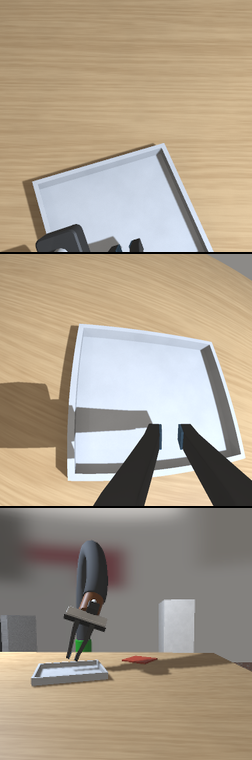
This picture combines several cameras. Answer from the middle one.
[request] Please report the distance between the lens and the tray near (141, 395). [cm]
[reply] 17.9 cm
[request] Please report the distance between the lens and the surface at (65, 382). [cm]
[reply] 17.2 cm
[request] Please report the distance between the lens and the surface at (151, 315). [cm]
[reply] 24.7 cm
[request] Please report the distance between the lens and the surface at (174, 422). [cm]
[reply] 17.1 cm
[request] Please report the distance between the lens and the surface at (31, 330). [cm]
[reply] 19.4 cm
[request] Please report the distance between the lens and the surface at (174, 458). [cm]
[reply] 15.3 cm
